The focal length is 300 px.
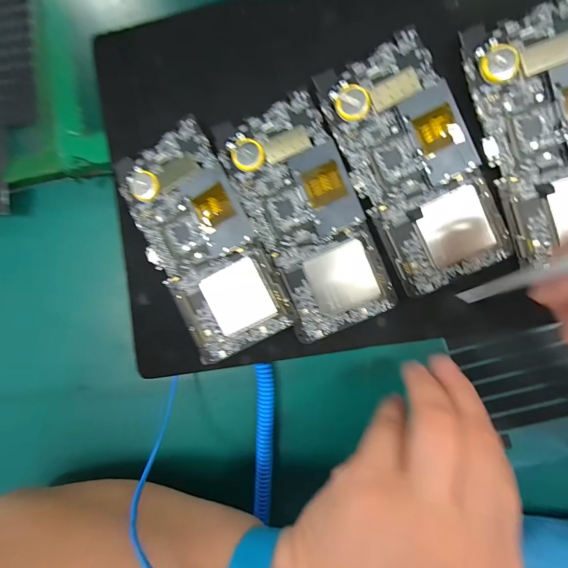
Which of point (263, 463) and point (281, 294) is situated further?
point (263, 463)

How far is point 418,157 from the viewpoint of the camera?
19.3 cm

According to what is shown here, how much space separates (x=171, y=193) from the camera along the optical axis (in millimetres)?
207

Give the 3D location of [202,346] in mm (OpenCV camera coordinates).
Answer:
(-56, 43, 206)

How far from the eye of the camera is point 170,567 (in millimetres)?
136

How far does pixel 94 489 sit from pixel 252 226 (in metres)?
0.212

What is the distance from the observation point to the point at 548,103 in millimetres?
181

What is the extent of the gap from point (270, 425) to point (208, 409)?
5.5 cm

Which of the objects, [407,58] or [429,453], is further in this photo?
[407,58]

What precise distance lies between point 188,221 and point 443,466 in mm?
195

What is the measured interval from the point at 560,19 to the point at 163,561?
35.8cm

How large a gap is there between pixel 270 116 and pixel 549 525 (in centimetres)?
30.6

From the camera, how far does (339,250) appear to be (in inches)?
7.95

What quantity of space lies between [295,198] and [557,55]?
172mm

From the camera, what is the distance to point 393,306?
0.203m

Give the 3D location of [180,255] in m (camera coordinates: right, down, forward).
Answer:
(-0.072, -0.020, 0.209)

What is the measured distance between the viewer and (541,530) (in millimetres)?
177

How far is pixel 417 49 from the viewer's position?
0.611 ft

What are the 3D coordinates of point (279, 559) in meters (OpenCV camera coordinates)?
(-0.002, 0.118, 0.129)

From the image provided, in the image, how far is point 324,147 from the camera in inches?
7.75
